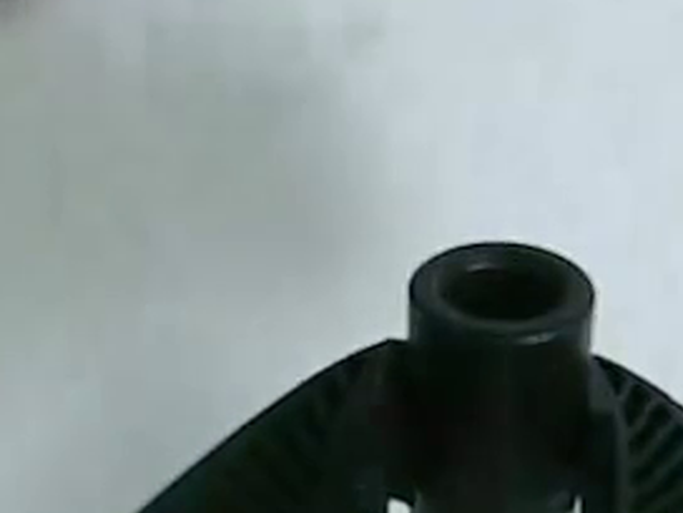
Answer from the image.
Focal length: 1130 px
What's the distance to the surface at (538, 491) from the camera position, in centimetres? ~12.2 cm
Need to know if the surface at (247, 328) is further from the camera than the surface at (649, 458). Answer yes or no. yes
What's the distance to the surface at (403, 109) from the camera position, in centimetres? ~17.5 cm
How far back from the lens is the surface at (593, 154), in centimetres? ~17.5 cm
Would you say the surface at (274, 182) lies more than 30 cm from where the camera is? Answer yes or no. no
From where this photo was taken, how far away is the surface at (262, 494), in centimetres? ~10.8 cm
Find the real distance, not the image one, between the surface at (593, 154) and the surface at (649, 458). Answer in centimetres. ~7.5 cm
